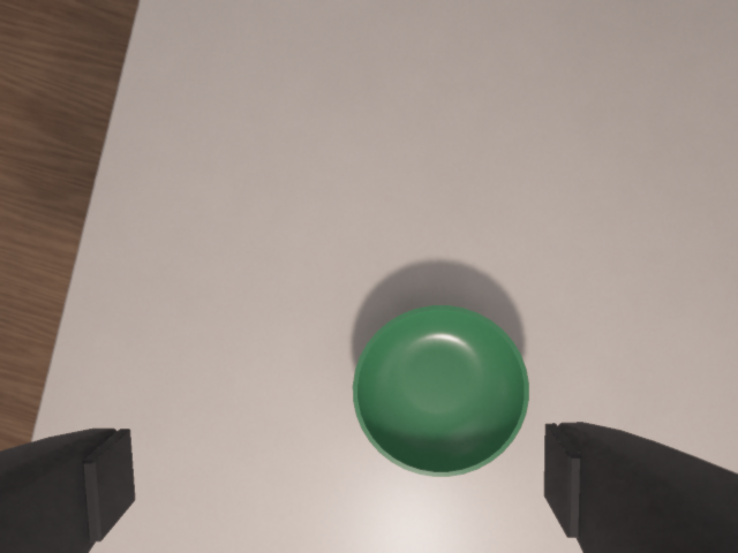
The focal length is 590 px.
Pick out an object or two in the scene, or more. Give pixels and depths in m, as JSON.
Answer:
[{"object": "bowl", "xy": [441, 391], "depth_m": 0.375}]

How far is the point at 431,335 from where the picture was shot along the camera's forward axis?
1.217 feet

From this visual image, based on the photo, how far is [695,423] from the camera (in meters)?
0.374

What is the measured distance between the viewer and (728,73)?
13.88 inches

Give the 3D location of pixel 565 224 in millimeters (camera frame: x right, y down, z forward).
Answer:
(122, -33, 365)

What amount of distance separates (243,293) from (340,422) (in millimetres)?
105

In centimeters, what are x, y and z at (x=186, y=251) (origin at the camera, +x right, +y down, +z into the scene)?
(-11.7, -1.6, 37.8)

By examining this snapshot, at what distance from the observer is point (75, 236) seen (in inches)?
39.81

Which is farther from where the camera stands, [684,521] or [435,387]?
[435,387]

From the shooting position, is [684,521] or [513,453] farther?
[513,453]

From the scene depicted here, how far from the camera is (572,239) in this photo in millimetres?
366

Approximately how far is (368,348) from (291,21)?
20.5 centimetres

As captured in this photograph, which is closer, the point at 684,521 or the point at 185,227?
the point at 684,521

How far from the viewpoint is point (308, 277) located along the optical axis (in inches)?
14.80

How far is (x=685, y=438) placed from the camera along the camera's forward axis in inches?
14.77

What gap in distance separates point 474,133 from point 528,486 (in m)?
0.230

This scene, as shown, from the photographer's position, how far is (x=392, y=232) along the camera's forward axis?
37.1 centimetres

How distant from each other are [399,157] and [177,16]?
0.163m
